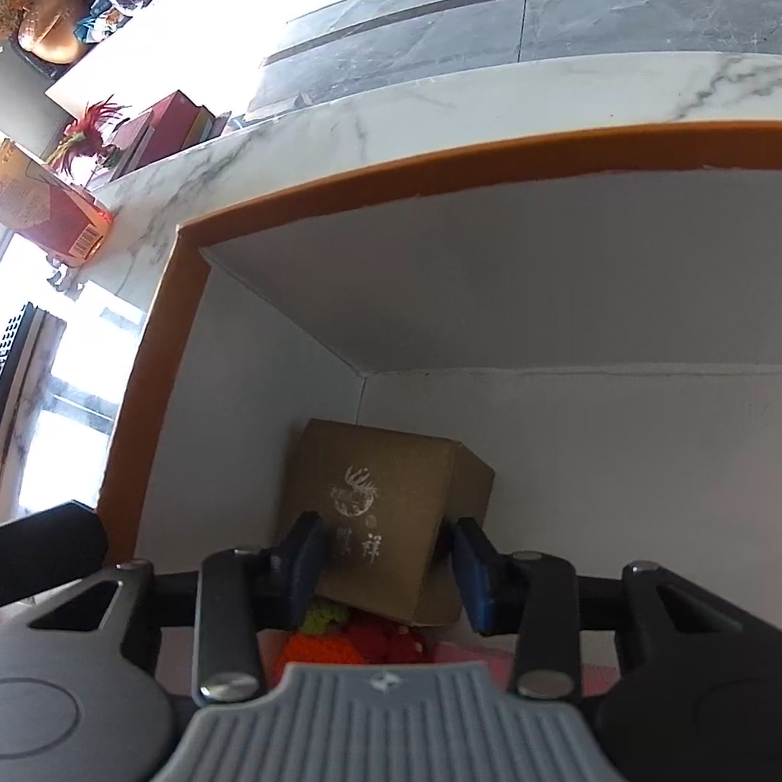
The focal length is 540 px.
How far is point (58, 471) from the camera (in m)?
0.345
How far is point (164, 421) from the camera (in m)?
0.142
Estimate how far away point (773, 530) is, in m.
0.140
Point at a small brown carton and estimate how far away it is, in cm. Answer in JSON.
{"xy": [384, 491], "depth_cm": 16.2}
